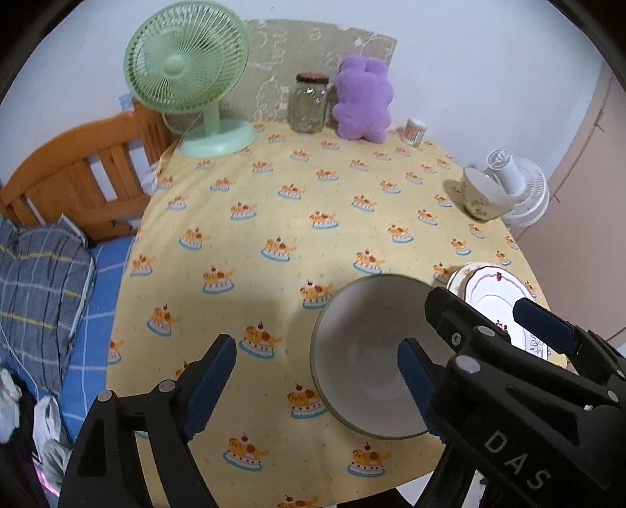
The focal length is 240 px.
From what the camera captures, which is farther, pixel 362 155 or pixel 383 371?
pixel 362 155

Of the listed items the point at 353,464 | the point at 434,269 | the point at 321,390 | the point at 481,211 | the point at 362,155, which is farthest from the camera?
the point at 362,155

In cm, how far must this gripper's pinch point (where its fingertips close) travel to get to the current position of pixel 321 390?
4.2

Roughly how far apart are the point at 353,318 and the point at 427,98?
68.4 centimetres

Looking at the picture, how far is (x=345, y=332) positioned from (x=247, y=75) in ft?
1.907

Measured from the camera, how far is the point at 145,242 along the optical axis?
0.274m

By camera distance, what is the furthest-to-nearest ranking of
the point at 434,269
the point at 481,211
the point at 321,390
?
1. the point at 481,211
2. the point at 434,269
3. the point at 321,390

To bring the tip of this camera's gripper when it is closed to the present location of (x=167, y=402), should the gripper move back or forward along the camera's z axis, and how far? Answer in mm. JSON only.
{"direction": "back", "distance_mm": 68}

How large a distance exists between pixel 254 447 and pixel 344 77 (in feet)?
2.139

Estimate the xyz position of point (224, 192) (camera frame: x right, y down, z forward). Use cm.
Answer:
(-14.3, -12.7, 34.5)

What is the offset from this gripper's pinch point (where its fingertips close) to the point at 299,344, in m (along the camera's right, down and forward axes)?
(-0.016, 0.038, 0.106)

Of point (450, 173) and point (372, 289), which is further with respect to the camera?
point (450, 173)

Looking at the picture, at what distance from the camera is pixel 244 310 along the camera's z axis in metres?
0.248

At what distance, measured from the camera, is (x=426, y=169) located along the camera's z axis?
47.3cm

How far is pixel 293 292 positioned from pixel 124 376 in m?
0.221

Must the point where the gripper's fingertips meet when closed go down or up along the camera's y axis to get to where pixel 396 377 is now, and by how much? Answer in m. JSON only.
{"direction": "down", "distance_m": 0.054}

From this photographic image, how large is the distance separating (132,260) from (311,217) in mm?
260

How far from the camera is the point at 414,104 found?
0.516 metres

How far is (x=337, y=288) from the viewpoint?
27.8 cm

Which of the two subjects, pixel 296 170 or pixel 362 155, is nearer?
pixel 296 170

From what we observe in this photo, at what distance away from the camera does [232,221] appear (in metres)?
0.315

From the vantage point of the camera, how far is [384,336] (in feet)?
0.639

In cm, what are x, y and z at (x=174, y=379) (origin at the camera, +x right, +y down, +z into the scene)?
(-14.2, 10.7, 19.5)

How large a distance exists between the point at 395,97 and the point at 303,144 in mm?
320

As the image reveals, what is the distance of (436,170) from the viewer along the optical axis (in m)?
0.482

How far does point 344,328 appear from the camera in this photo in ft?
0.588

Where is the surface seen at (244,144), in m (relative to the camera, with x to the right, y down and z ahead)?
(-0.145, -0.263, 0.426)
